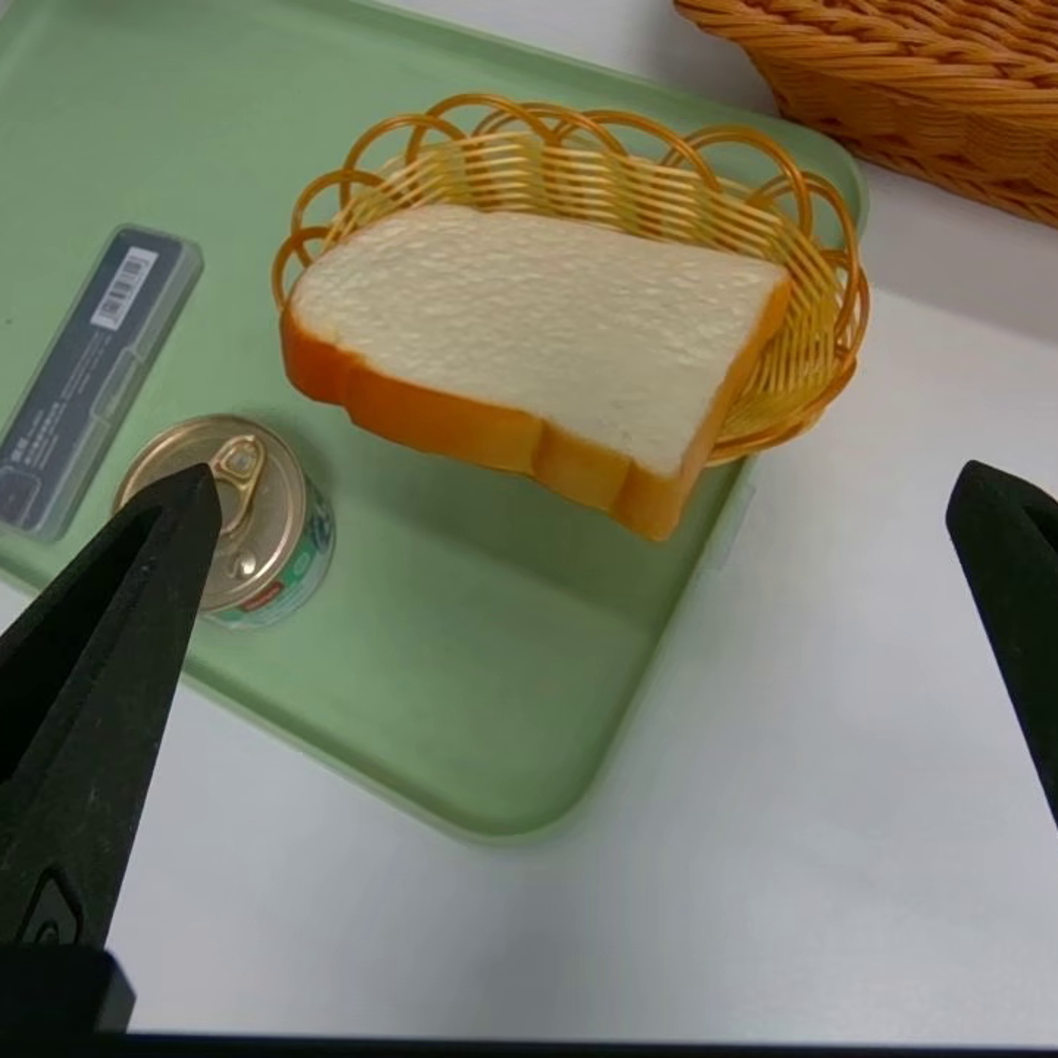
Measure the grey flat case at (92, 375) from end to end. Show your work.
Physical size ≈ 12.6 cm
Edge pixels: (7, 531), (170, 235)
Size in pixels = √((170 - 7)² + (531 - 235)²) = 338 px
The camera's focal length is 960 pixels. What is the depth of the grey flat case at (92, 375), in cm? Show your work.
Distance = focal length × physical size / size in pixels = 960 × 12.6 / 338 = 35.8 cm
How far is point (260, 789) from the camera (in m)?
0.31
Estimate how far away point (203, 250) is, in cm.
37.6
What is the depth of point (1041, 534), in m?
0.10
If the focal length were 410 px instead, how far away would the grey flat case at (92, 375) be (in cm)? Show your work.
Distance = focal length × physical size / size in pixels = 410 × 12.6 / 338 = 15.3 cm
